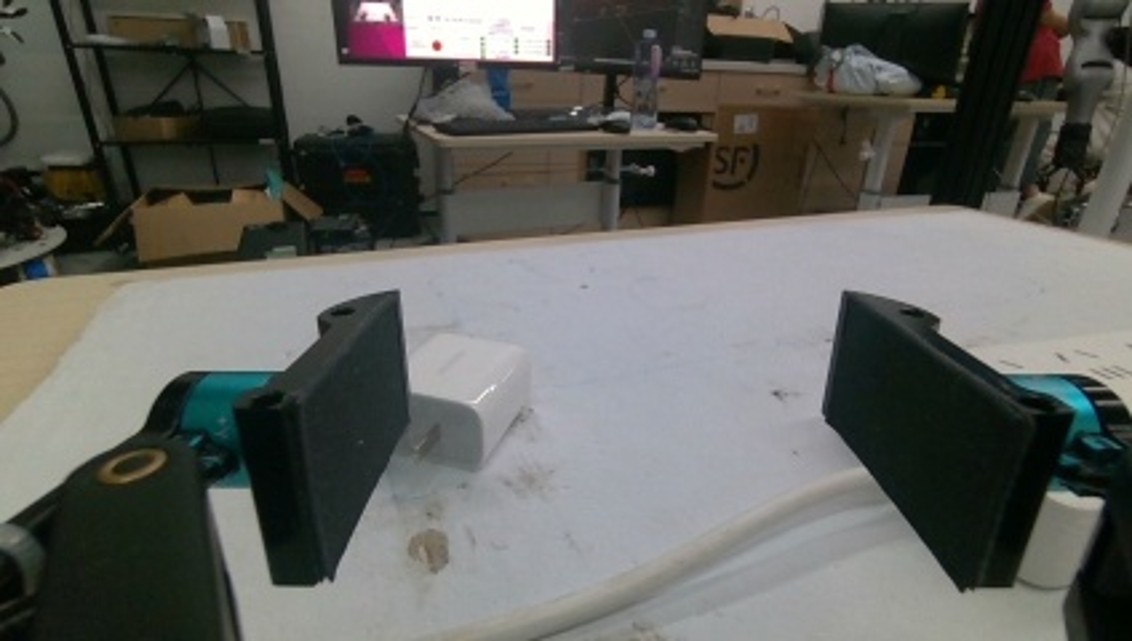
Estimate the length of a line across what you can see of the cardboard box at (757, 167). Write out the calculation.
Physical size ≈ 56.7 cm
Edges: (679, 162), (802, 170)
Size in pixels = √((802 - 679)² + (170 - 162)²) = 123 px
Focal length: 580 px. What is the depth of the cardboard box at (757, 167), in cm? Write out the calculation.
Depth = focal length · physical size / size in pixels = 580 · 56.7 / 123 = 267.4 cm
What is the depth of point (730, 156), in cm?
255.6
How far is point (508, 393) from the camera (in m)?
0.22
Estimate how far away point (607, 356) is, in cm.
29.1
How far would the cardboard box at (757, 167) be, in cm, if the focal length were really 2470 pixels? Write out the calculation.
Depth = focal length · physical size / size in pixels = 2470 · 56.7 / 123 = 1138.6 cm
